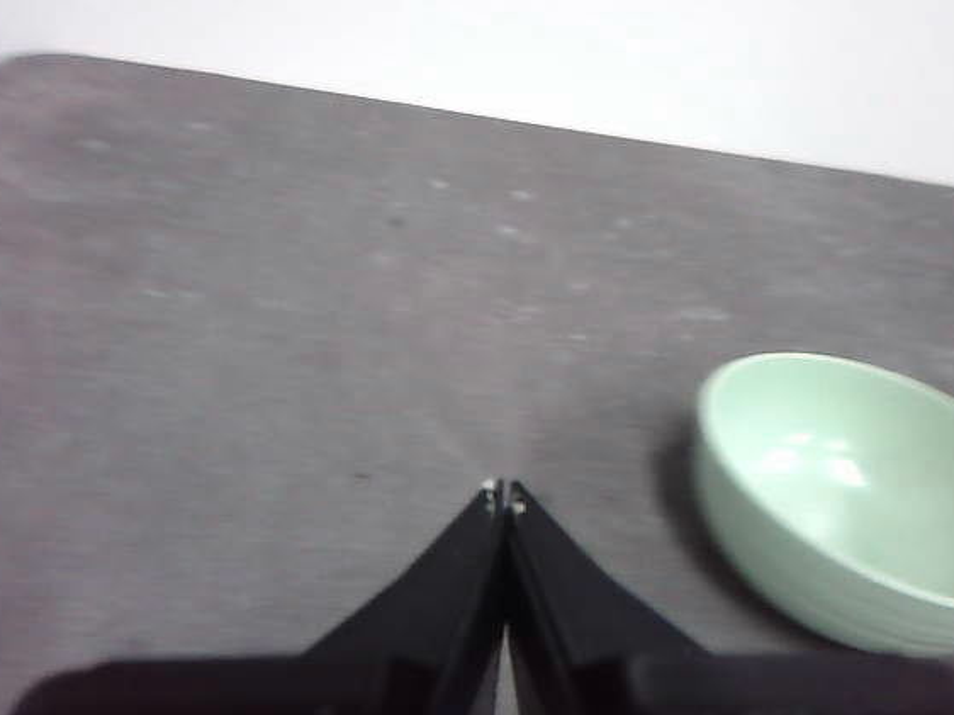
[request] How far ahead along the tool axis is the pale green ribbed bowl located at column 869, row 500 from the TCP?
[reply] Around 18.5 cm forward.
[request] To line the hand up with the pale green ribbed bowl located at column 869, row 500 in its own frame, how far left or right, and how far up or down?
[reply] You'd move 15.7 cm right and 10.5 cm down.
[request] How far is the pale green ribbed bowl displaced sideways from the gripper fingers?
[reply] Something like 15.7 cm right.
